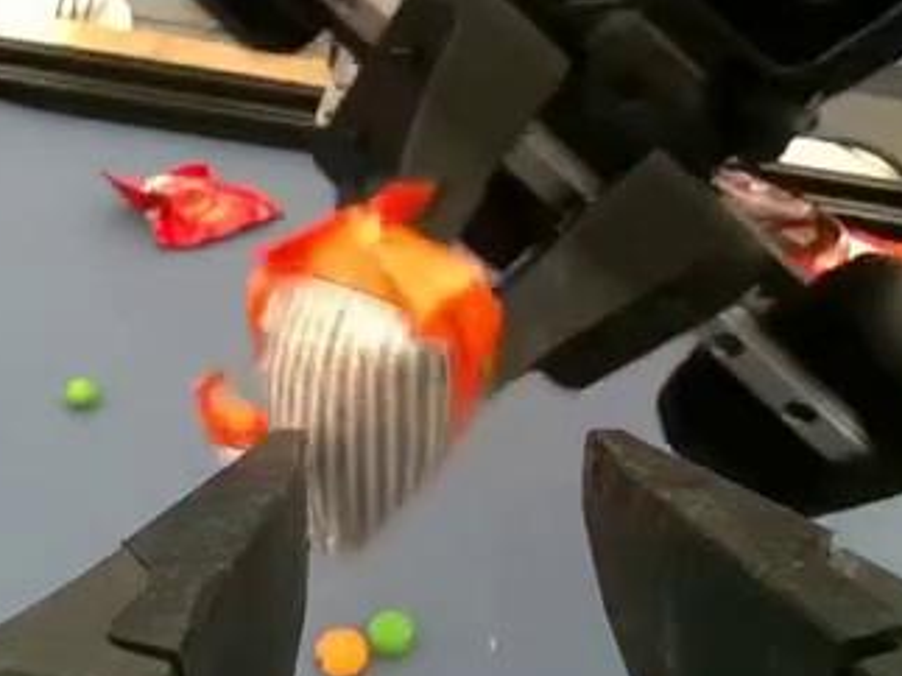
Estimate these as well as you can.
tool tip to the orange candy wrapper at x=372, y=305, in tool frame
Report lengths in m.
0.009 m left, then 0.014 m up, then 0.026 m forward

